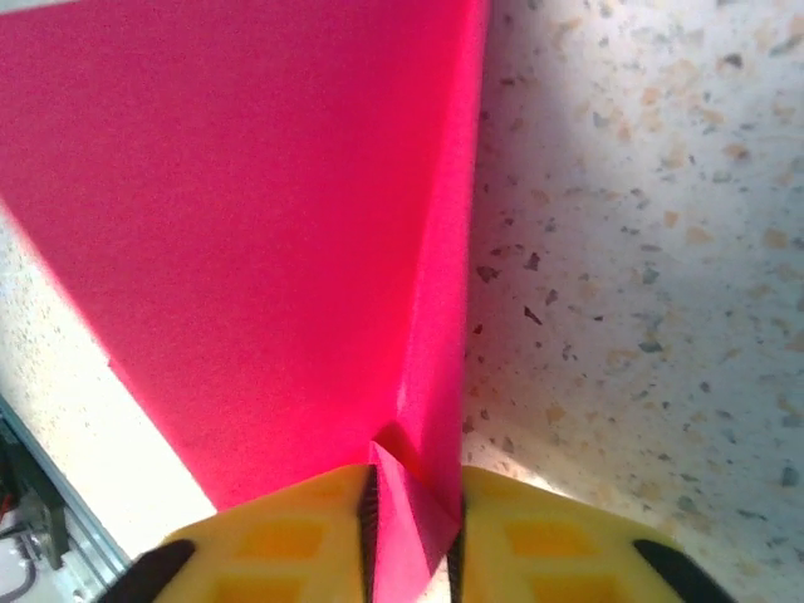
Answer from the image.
> Please state the horizontal and vertical adjustment that aligns the gripper's axis with the paper at (235, 179). Use mm. Reply in plain English.
31 mm to the left and 54 mm up, then it's aligned.
> What is the remaining forward travel for the fingers to reach the paper at (235, 179)? Use mm. Reply in plain English.
19 mm.
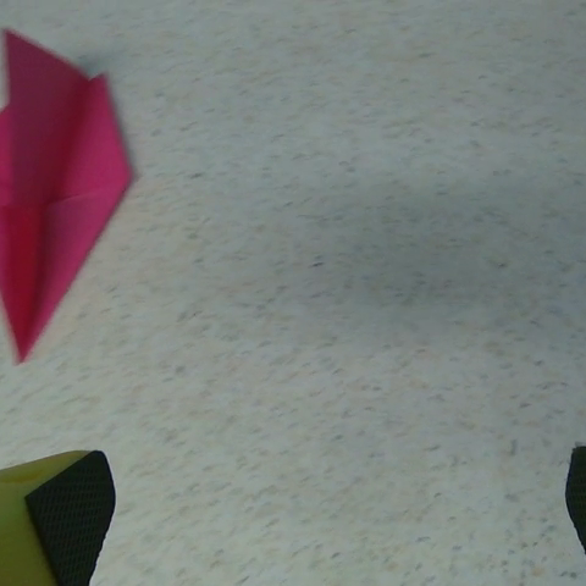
> Please state the horizontal and vertical adjustment that aligns the gripper's axis with the paper at (45, 171). Use mm. Reply in plain English.
183 mm to the left and 12 mm up, then it's aligned.
> What is the remaining forward travel for the fingers to reach the paper at (45, 171)? Use mm. Reply in plain English.
232 mm.
